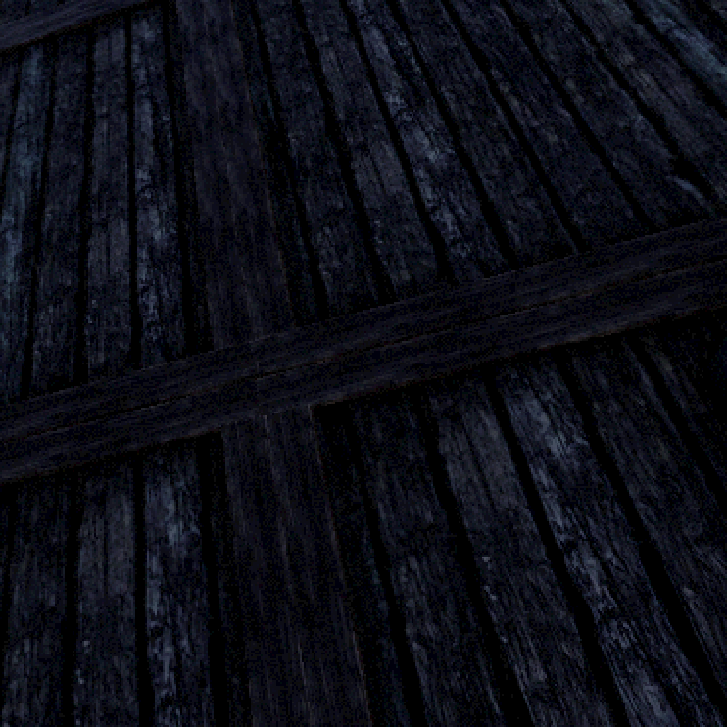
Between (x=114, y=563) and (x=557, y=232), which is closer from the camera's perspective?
(x=114, y=563)

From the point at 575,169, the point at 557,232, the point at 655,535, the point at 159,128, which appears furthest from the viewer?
the point at 159,128

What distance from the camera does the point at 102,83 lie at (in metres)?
3.39

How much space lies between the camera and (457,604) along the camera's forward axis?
1.67 meters

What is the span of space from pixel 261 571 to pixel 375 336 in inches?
34.3

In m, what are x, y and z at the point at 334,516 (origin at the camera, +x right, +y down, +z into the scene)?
(-0.09, 0.46, 1.83)

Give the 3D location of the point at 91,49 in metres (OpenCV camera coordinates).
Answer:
(-1.59, -1.80, 3.62)

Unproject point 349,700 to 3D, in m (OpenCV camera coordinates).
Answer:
(-0.04, 0.86, 1.53)

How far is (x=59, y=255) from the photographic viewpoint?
8.75ft

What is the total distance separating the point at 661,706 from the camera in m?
1.50

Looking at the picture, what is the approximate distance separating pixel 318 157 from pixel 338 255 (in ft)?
1.92

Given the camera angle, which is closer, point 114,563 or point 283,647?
point 283,647

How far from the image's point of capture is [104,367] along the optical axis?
228 cm

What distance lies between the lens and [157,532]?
1881mm

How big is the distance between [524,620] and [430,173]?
5.68ft

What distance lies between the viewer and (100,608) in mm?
1759

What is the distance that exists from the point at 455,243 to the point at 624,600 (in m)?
1.32

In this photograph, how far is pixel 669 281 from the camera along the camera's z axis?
84.4 inches

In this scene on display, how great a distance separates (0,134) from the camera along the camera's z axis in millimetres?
3272

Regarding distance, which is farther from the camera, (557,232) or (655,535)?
(557,232)

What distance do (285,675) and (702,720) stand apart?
982 mm

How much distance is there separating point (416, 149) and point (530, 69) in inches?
24.9

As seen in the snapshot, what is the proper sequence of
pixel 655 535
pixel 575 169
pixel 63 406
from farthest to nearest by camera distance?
pixel 575 169
pixel 63 406
pixel 655 535
